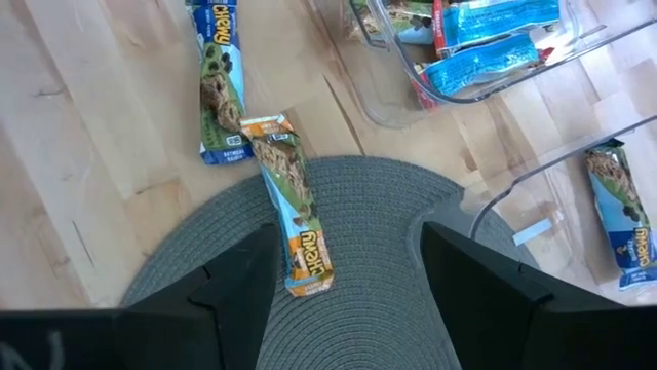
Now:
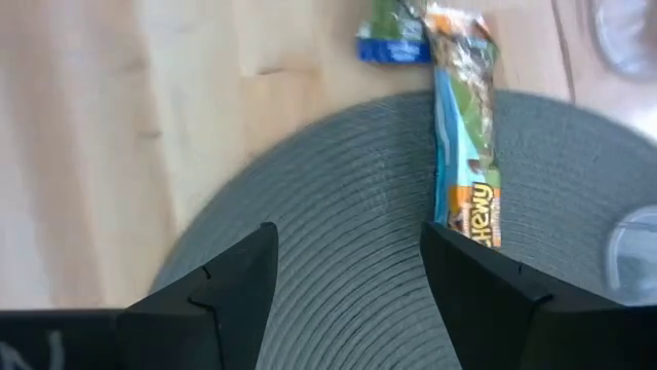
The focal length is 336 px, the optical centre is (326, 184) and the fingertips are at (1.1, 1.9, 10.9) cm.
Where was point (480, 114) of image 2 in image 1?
[294, 186]
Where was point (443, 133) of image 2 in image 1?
[274, 203]
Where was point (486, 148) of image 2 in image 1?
[302, 207]
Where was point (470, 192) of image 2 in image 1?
[299, 239]
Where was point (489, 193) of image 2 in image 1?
[313, 236]
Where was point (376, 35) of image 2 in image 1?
[210, 148]
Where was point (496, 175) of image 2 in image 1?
[316, 222]
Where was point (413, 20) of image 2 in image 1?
[231, 134]
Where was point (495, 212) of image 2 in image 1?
[321, 246]
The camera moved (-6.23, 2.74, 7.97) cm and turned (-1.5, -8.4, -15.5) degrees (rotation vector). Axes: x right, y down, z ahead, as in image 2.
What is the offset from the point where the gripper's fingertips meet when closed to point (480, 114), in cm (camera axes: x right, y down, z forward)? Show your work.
Match in image 1: (294, 186)
Lens distortion: small
With the camera's turn undone = (294, 186) rotated by (1.5, 8.4, 15.5) degrees = (345, 175)
Shift in x = 345 - 480 = -135 px
Pixels from centre = 345 - 326 = 19 px
Depth = (focal length × move right - pixels from centre × move ahead) / shift = (336 × (-6.23) - 19 × 7.97) / (-135) = (-2093.28 - 151.43) / (-135) = -2244.71 / (-135) = 16.6 cm
Right of the camera = (x - centre x) × depth / focal length = (480 - 326) × 16.6 / 336 = 7.6 cm
Down from the camera = (y - centre y) × depth / focal length = (114 - 184) × 16.6 / 336 = -3.5 cm
Offset = (right, down, depth) - fingertips = (7.6, -3.5, 16.6) - (1.1, 1.9, 10.9) = (6.5, -5.4, 5.7) cm
Would the fingertips close on that exact spot? no
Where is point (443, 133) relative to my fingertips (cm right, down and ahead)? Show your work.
Match in image 1: (274, 203)
Lens distortion: small
With the camera's turn undone = (274, 203) rotated by (1.5, 8.4, 15.5) degrees = (321, 186)
Shift in x = 321 - 443 = -122 px
Pixels from centre = 321 - 326 = -5 px
Depth = (focal length × move right - pixels from centre × move ahead) / shift = (336 × (-6.23) - (-5) × 7.97) / (-122) = (-2093.28 - (-39.85)) / (-122) = -2053.43 / (-122) = 16.8 cm
Right of the camera = (x - centre x) × depth / focal length = (443 - 326) × 16.8 / 336 = 5.9 cm
Down from the camera = (y - centre y) × depth / focal length = (133 - 184) × 16.8 / 336 = -2.6 cm
Offset = (right, down, depth) - fingertips = (5.9, -2.6, 16.8) - (1.1, 1.9, 10.9) = (4.8, -4.5, 5.9) cm
Would the fingertips close on that exact spot? no
